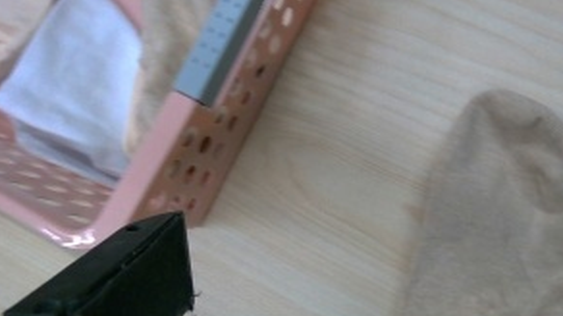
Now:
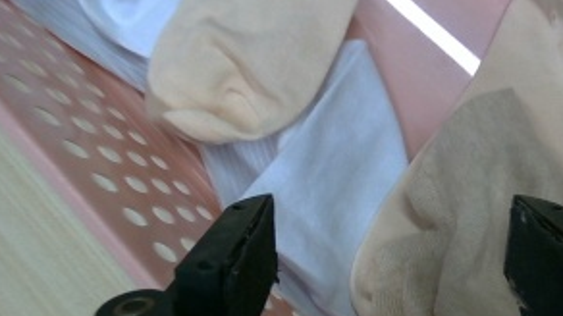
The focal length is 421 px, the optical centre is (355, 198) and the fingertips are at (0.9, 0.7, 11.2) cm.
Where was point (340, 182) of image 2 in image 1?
[89, 74]
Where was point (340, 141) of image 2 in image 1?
[78, 44]
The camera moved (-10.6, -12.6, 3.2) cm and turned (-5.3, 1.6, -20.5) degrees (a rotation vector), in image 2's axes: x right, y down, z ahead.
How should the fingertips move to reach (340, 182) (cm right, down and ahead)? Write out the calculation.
Match in image 1: (89, 74)
Lens distortion: small
With the camera's turn undone = (89, 74) rotated by (5.3, -1.6, 20.5) degrees = (132, -66)
Parallax in y = -66 - 182 = -248 px
Pixels from centre = -66 - 198 = -264 px
Depth = (focal length · move down - pixels from centre · move ahead) / parallax = (421 · (-12.6) - (-264) · 3.2) / (-248) = (-5304.6 - (-844.8)) / (-248) = -4459.8 / (-248) = 18.0 cm
Right of the camera = (x - centre x) · depth / focal length = (340 - 355) · 18.0 / 421 = -0.6 cm
Down from the camera = (y - centre y) · depth / focal length = (182 - 198) · 18.0 / 421 = -0.7 cm
From the fingertips = (right, down, depth) - fingertips = (-0.6, -0.7, 18.0) - (0.9, 0.7, 11.2) = (-1.5, -1.4, 6.8) cm
Between the fingers? no
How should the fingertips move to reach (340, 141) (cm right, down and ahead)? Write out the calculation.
Match in image 1: (78, 44)
Lens distortion: small
With the camera's turn undone = (78, 44) rotated by (5.3, -1.6, 20.5) degrees = (131, -102)
Parallax in y = -102 - 141 = -243 px
Pixels from centre = -102 - 198 = -300 px
Depth = (focal length · move down - pixels from centre · move ahead) / parallax = (421 · (-12.6) - (-300) · 3.2) / (-243) = (-5304.6 - (-960)) / (-243) = -4344.6 / (-243) = 17.9 cm
Right of the camera = (x - centre x) · depth / focal length = (340 - 355) · 17.9 / 421 = -0.6 cm
Down from the camera = (y - centre y) · depth / focal length = (141 - 198) · 17.9 / 421 = -2.4 cm
From the fingertips = (right, down, depth) - fingertips = (-0.6, -2.4, 17.9) - (0.9, 0.7, 11.2) = (-1.5, -3.1, 6.7) cm
Between the fingers? no
